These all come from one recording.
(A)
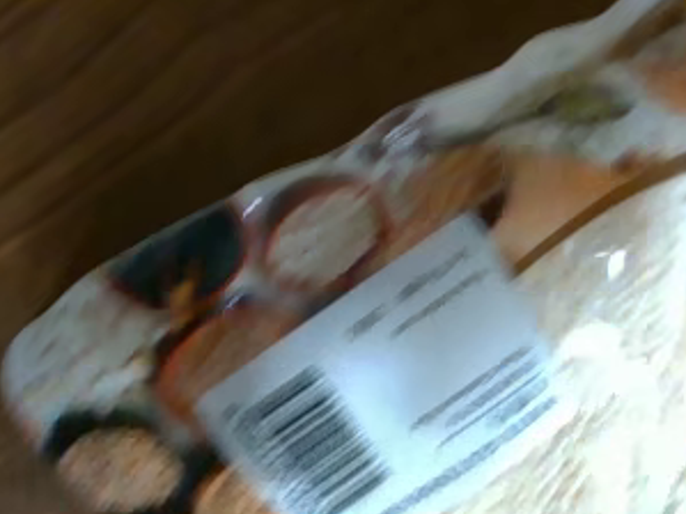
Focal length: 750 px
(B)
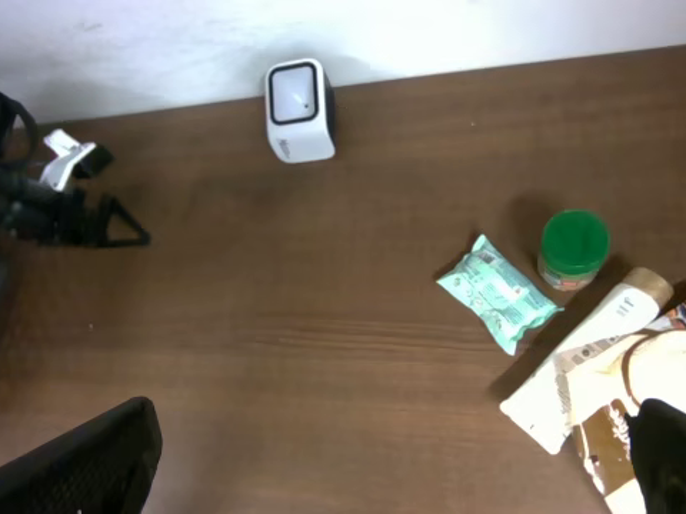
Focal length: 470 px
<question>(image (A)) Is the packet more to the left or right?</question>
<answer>Right</answer>
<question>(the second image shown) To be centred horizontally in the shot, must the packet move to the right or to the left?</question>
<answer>Left</answer>
